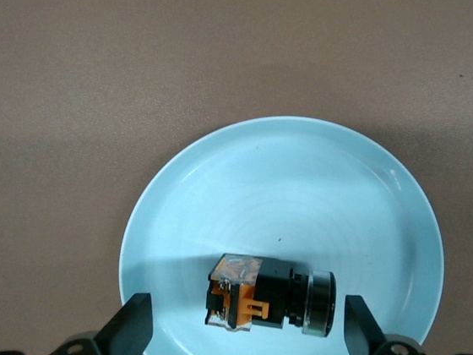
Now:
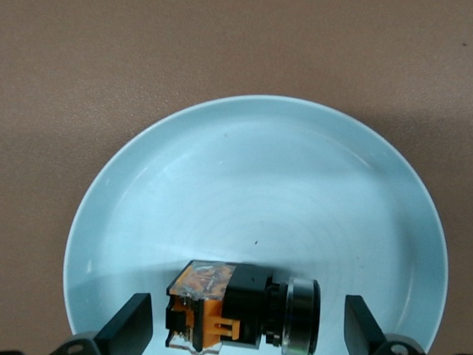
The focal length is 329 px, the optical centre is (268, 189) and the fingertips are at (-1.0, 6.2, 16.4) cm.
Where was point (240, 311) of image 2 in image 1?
[269, 295]
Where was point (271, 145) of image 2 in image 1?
[295, 157]
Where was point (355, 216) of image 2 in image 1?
[364, 219]
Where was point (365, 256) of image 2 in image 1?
[372, 254]
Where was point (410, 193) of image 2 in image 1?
[413, 201]
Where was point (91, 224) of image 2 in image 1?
[143, 220]
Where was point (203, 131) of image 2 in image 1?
[238, 144]
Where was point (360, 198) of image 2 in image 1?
[369, 203]
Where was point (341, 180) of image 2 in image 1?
[354, 188]
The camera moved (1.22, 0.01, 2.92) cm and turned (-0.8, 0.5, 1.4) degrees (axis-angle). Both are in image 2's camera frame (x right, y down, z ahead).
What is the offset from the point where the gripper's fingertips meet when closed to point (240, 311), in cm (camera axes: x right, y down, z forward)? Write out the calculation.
Match in image 1: (269, 295)
Lens distortion: small
With the camera's turn undone = (269, 295) rotated by (0.8, -0.5, -1.4) degrees = (269, 290)
Disparity in x = 269 - 240 = 29 px
Pixels from centre = 269 - 268 = 1 px
Depth = (focal length * move right - pixels from centre * move ahead) / disparity = (329 * 1.22 - 1 * 2.92) / 29 = (401.38 - 2.92) / 29 = 398.46 / 29 = 13.7 cm
Right of the camera = (x - centre x) * depth / focal length = (240 - 268) * 13.7 / 329 = -1.2 cm
Down from the camera = (y - centre y) * depth / focal length = (311 - 189) * 13.7 / 329 = 5.1 cm
From the fingertips = (right, down, depth) - fingertips = (-1.2, 5.1, 13.7) - (-1.0, 6.2, 16.4) = (-0.2, -1.1, -2.7) cm
Between the fingers? maybe
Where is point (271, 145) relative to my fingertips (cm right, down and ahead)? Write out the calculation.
Match in image 1: (295, 157)
Lens distortion: small
With the camera's turn undone = (295, 157) rotated by (0.8, -0.5, -1.4) degrees = (291, 152)
Disparity in x = 291 - 271 = 20 px
Pixels from centre = 291 - 268 = 23 px
Depth = (focal length * move right - pixels from centre * move ahead) / disparity = (329 * 1.22 - 23 * 2.92) / 20 = (401.38 - 67.16) / 20 = 334.22 / 20 = 16.7 cm
Right of the camera = (x - centre x) * depth / focal length = (271 - 268) * 16.7 / 329 = 0.2 cm
Down from the camera = (y - centre y) * depth / focal length = (145 - 189) * 16.7 / 329 = -2.2 cm
From the fingertips = (right, down, depth) - fingertips = (0.2, -2.2, 16.7) - (-1.0, 6.2, 16.4) = (1.2, -8.4, 0.3) cm
Between the fingers? no
